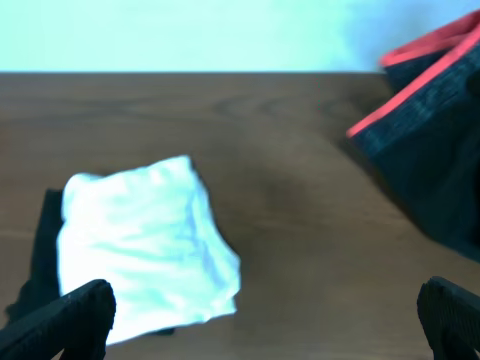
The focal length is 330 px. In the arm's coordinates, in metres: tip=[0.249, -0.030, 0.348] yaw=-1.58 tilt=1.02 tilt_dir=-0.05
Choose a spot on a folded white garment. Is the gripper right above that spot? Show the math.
Folded white garment: at (146, 245)
Where the gripper would land: below the image
Error right in the image ≈ -0.130 m
Error up in the image ≈ 0.121 m
Image right, in the arm's axes = (cos(yaw), sin(yaw)) = (cos(-1.58), sin(-1.58)) = (-0.009, -1.000)
Image up, in the arm's axes = (-sin(yaw), cos(yaw)) = (1.000, -0.009)
Move = error right * image right + error up * image up = -0.130 * (-0.009, -1.000) + 0.121 * (1.000, -0.009) = (0.122, 0.129) m
Goal = tip + move = (0.249, -0.030) + (0.122, 0.129) = (0.371, 0.099) m
Distance to move = sqrt(0.122^2 + 0.129^2) = 0.178 m
Lined up (within 0.02 m)? 0.178 >= 0.02, so no
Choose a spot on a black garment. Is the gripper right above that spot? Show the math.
Black garment: at (41, 261)
Where the gripper would land: below the image
Error right in the image ≈ -0.259 m
Error up in the image ≈ 0.102 m
Image right, in the arm's axes = (cos(yaw), sin(yaw)) = (cos(-1.58), sin(-1.58)) = (-0.009, -1.000)
Image up, in the arm's axes = (-sin(yaw), cos(yaw)) = (1.000, -0.009)
Move = error right * image right + error up * image up = -0.259 * (-0.009, -1.000) + 0.102 * (1.000, -0.009) = (0.104, 0.258) m
Goal = tip + move = (0.249, -0.030) + (0.104, 0.258) = (0.353, 0.228) m
Distance to move = sqrt(0.104^2 + 0.258^2) = 0.278 m
Lined up (within 0.02 m)? 0.278 >= 0.02, so no
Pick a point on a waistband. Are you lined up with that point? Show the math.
Waistband: at (437, 90)
Where the gripper would land: below the image
Error right in the image ≈ 0.165 m
Error up in the image ≈ 0.210 m
Image right, in the arm's axes = (cos(yaw), sin(yaw)) = (cos(-1.58), sin(-1.58)) = (-0.009, -1.000)
Image up, in the arm's axes = (-sin(yaw), cos(yaw)) = (1.000, -0.009)
Move = error right * image right + error up * image up = 0.165 * (-0.009, -1.000) + 0.210 * (1.000, -0.009) = (0.209, -0.167) m
Goal = tip + move = (0.249, -0.030) + (0.209, -0.167) = (0.458, -0.197) m
Distance to move = sqrt(0.209^2 + (-0.167)^2) = 0.268 m
Lined up (within 0.02 m)? 0.268 >= 0.02, so no
